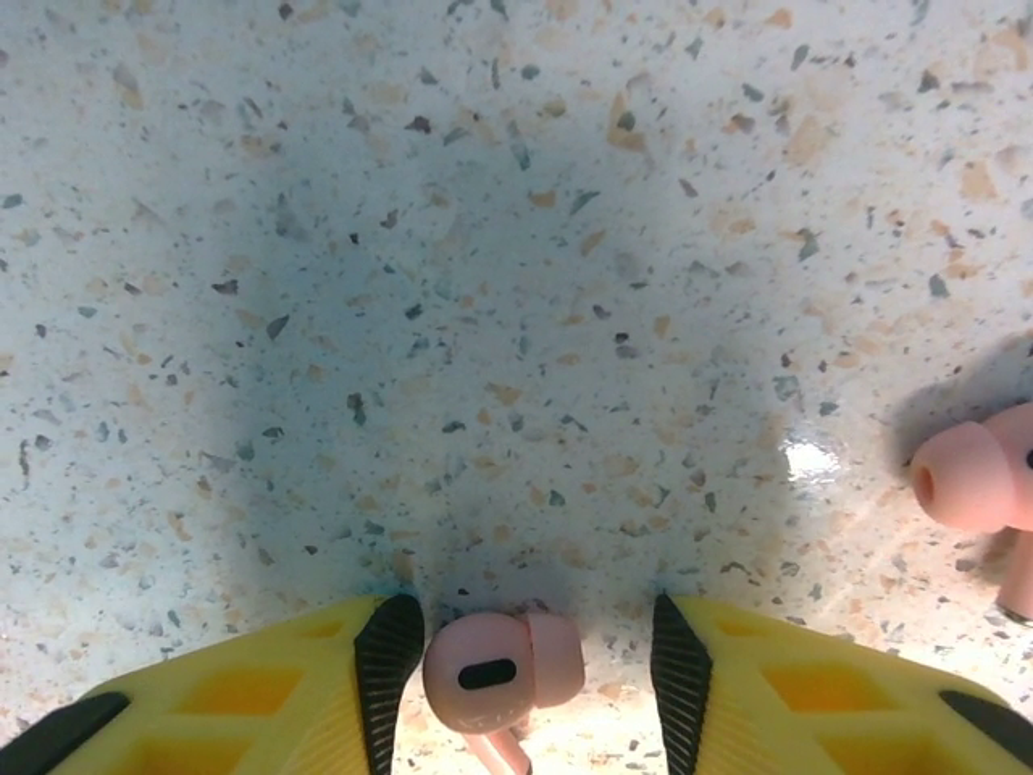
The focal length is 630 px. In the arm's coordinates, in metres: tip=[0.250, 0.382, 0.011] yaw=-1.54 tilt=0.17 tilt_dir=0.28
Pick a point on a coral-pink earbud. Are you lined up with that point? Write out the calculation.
Coral-pink earbud: at (493, 670)
Going straight down, the gripper lands at: (528, 628)
Error right in the image ≈ -0.004 m
Error up in the image ≈ 0.001 m
Image right, in the arm's axes = (cos(yaw), sin(yaw)) = (cos(-1.54), sin(-1.54)) = (0.031, -1.000)
Image up, in the arm's axes = (-sin(yaw), cos(yaw)) = (1.000, 0.031)
Move = error right · image right + error up · image up = -0.004 · (0.031, -1.000) + 0.001 · (1.000, 0.031) = (0.001, 0.004) m
Goal = tip + move = (0.250, 0.382) + (0.001, 0.004) = (0.251, 0.386) m
Length of the move = √(0.001² + 0.004²) = 0.004 m
Lined up (within 0.02 m)? 0.004 < 0.02, so yes
